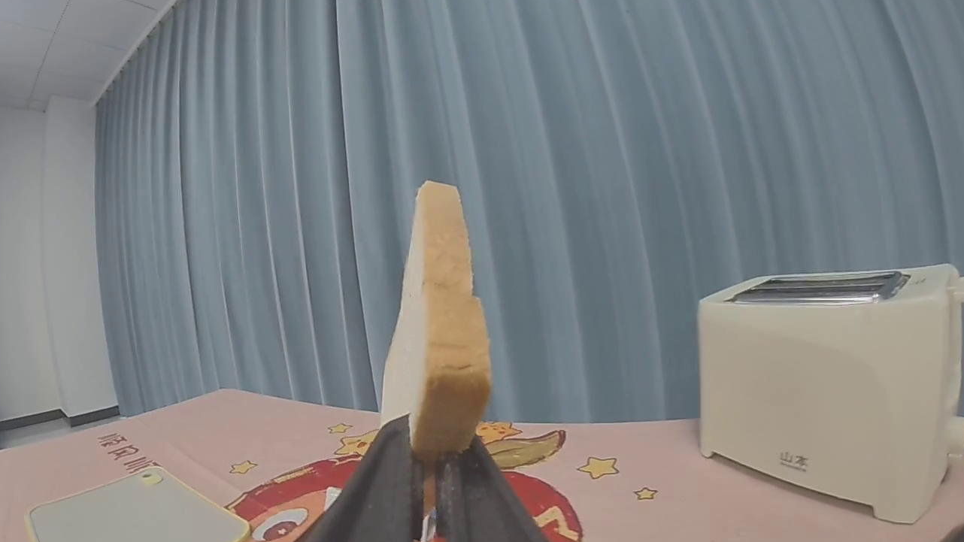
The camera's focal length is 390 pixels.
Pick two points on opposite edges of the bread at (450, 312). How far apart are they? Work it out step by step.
Physical size ~ 5.6 cm
Endpoints: (422, 462), (466, 227)
Size in pixels = sqrt((466 - 422)**2 + (462 - 227)**2) = 239 px
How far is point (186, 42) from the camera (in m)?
1.919
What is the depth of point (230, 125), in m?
1.606
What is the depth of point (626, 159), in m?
0.829
